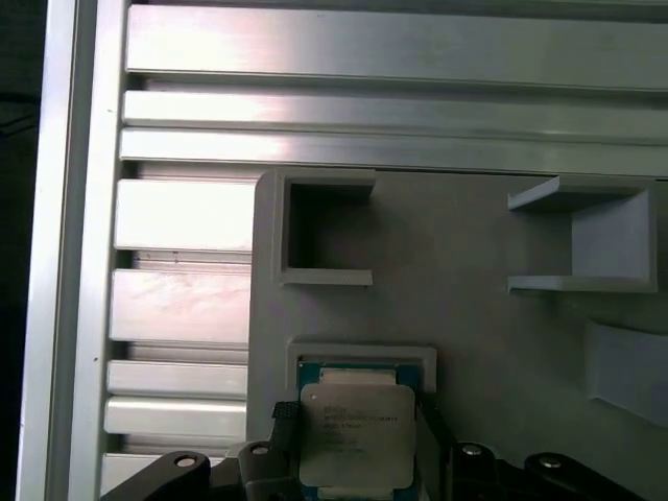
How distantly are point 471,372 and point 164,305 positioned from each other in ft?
0.439

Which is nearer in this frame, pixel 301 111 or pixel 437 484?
pixel 437 484

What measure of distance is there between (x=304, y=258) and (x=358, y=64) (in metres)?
0.091

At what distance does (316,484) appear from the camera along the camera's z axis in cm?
15.0

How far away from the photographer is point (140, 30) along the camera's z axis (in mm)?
185

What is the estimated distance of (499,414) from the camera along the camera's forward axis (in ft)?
0.559

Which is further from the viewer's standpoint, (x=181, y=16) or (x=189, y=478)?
(x=181, y=16)

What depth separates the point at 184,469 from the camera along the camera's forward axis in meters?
0.100

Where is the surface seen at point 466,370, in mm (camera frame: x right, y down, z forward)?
(55, 48, 171)

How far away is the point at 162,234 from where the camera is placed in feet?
0.596

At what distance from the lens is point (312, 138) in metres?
0.183

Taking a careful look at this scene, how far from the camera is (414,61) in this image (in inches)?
7.26

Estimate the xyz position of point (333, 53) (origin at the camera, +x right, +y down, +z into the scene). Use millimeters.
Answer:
(1, -90, 185)

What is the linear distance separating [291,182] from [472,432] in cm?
12.5

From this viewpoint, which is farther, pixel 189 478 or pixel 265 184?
pixel 265 184

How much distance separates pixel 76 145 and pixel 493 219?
0.609ft

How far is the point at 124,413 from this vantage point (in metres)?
0.178

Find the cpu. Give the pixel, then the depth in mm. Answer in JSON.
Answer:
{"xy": [355, 428], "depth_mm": 150}
